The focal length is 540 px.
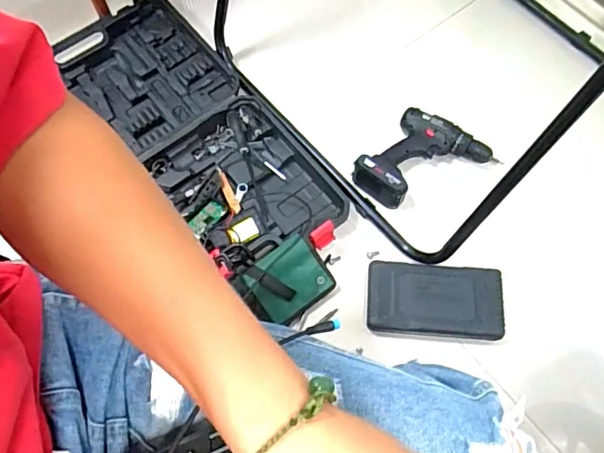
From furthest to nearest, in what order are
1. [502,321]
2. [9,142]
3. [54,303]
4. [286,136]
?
[286,136] > [502,321] > [54,303] > [9,142]

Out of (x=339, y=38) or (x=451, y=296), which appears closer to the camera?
(x=451, y=296)

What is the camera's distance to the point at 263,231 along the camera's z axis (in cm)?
93.5

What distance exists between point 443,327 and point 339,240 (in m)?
0.232

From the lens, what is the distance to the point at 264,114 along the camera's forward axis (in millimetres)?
1023

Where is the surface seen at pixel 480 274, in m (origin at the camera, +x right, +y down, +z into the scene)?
(0.297, 0.080, 0.892)

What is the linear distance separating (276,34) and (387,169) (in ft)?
1.453

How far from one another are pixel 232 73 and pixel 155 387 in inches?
31.45

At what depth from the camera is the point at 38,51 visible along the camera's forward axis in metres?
0.248

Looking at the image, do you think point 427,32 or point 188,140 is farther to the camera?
point 427,32

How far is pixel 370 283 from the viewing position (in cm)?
91.3

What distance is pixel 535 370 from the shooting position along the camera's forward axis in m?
0.873

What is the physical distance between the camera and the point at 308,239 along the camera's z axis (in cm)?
89.0

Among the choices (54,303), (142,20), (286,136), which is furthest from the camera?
(142,20)

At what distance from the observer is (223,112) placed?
102.5 cm

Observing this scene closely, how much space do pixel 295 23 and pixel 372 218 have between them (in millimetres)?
500

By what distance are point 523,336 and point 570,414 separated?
17.0 centimetres

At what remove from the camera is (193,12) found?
1345 mm

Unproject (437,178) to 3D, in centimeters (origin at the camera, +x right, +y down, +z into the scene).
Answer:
(26.1, -9.2, 102.9)

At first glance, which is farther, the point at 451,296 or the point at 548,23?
the point at 548,23

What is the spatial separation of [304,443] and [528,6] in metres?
1.183

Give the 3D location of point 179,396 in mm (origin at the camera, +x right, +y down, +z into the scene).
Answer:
(-89, 124, 391)

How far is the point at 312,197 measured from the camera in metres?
0.991
